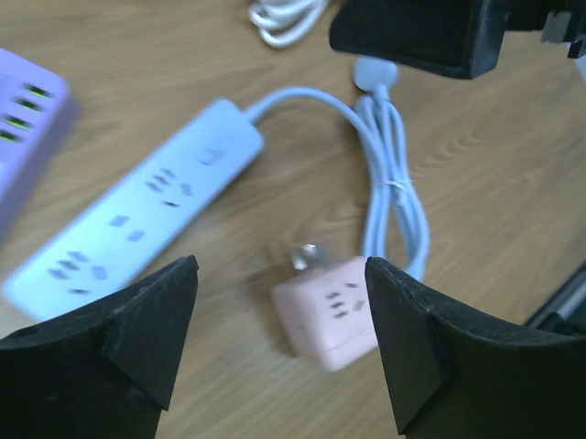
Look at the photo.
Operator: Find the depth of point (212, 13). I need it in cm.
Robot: Its depth is about 28.6 cm.
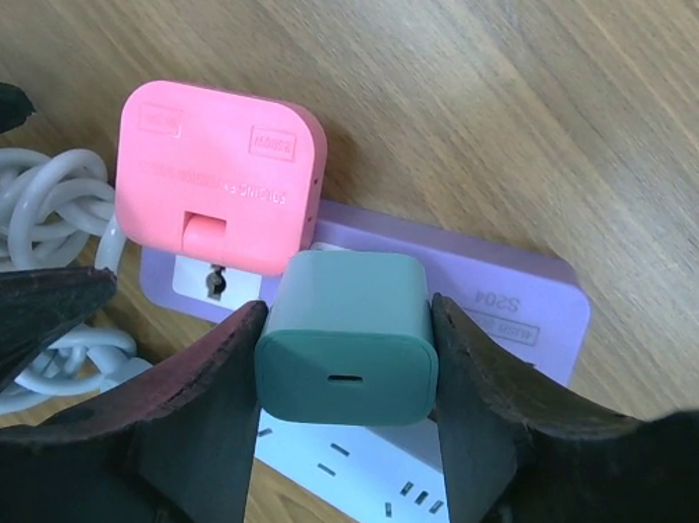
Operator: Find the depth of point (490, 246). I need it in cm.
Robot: Its depth is about 19.7 cm.
